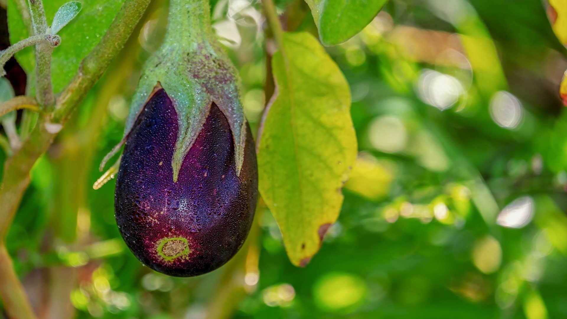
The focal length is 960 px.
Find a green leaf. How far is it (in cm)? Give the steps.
Pixel: (305, 144)
Edges: (302, 265), (309, 34)
Size in the image = sqrt((309 - 302)**2 + (265 - 34)**2) = 231 px
Physical size ~ 13.8 cm
Depth = focal length * physical size / size in the image = 960 * 13.8 / 231 = 57.4 cm
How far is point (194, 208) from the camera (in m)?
0.48
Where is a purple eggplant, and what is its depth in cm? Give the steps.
Pixel: (189, 201)
Edges: (162, 88), (194, 274)
Size in the image = sqrt((194 - 162)**2 + (274 - 88)**2) = 189 px
Physical size ~ 9.5 cm
Depth = focal length * physical size / size in the image = 960 * 9.5 / 189 = 48.3 cm
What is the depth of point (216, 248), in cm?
49.0
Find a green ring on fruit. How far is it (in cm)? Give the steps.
Pixel: (173, 248)
Edges: (156, 250), (188, 246)
Size in the image = sqrt((188 - 156)**2 + (250 - 246)**2) = 32 px
Physical size ~ 1.6 cm
Depth = focal length * physical size / size in the image = 960 * 1.6 / 32 = 48.0 cm
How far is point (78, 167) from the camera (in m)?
0.71
